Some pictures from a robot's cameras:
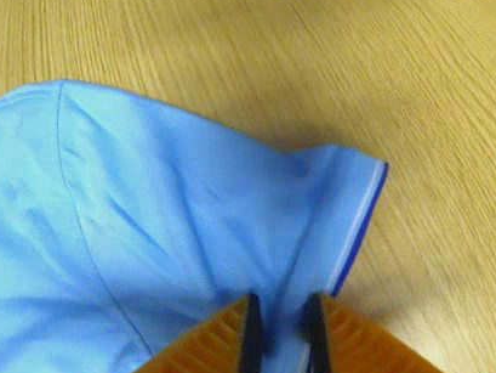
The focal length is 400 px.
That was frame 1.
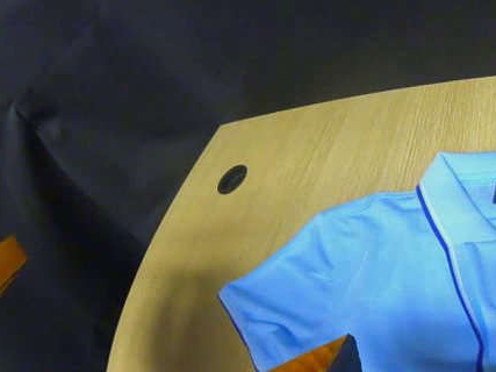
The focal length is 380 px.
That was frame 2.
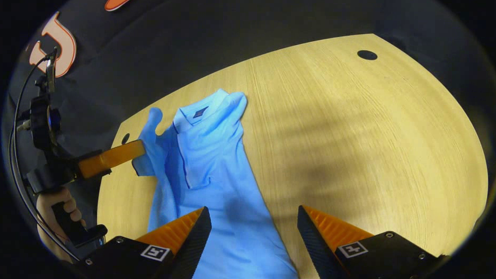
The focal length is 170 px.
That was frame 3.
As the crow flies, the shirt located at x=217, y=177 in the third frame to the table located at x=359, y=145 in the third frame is 24.2 cm.
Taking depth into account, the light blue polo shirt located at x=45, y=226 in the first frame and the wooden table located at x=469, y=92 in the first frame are 21.2 cm apart.
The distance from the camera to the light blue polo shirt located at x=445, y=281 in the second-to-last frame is 24.8 cm.
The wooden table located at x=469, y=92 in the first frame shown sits 15.6 cm from the camera.
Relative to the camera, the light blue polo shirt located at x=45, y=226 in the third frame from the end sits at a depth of 16.5 cm.
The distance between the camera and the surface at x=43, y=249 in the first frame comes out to 16.3 cm.
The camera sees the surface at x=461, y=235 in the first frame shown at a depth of 14.3 cm.
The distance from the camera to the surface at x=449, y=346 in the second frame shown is 21.4 cm.
